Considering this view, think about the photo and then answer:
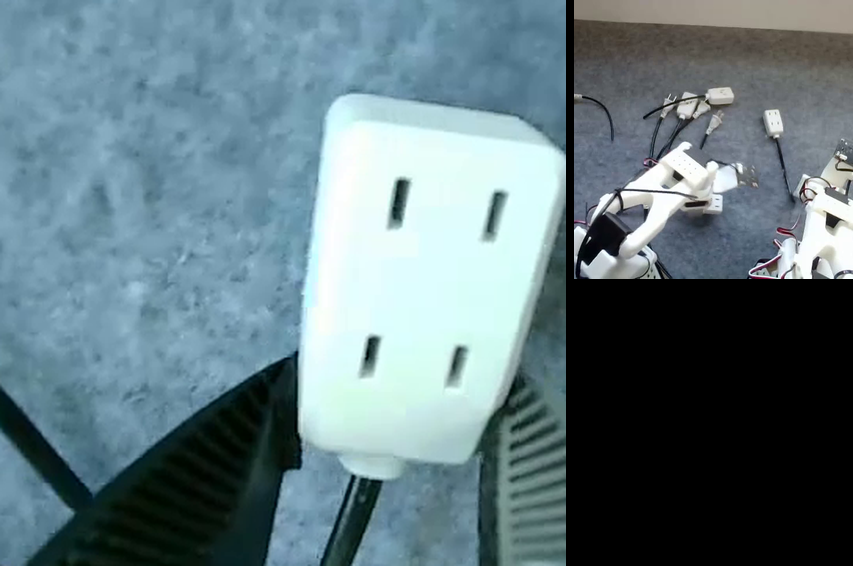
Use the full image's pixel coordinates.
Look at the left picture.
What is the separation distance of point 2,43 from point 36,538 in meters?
0.105

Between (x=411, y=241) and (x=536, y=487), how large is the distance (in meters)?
0.036

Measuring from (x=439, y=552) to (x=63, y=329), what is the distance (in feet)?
0.314

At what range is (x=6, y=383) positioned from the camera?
13.8 centimetres

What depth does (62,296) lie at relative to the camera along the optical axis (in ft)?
0.421

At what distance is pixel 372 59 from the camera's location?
0.347 ft

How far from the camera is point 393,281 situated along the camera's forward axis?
0.097 m

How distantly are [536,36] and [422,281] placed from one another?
4.1cm

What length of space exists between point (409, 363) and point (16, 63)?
0.073 metres

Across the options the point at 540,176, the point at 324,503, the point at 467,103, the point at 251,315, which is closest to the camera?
the point at 540,176

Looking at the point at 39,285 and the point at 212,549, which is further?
the point at 39,285

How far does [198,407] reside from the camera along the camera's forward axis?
0.140 metres

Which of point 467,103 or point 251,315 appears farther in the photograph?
point 251,315

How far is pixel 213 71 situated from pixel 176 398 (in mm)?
63

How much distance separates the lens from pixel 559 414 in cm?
10.4

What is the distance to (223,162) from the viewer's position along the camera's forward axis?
11.5 cm

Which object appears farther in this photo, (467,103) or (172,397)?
(172,397)

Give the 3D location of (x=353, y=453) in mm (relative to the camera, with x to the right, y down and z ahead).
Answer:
(11, 28, 114)

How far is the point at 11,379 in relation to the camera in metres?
0.137

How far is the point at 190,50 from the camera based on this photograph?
0.349ft

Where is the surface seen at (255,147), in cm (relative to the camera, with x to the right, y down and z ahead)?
(-0.4, -2.1, 11.3)

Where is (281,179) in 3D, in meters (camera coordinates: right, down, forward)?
(0.000, -0.017, 0.116)

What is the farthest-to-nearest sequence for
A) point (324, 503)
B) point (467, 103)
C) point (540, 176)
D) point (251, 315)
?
point (324, 503) > point (251, 315) > point (467, 103) > point (540, 176)
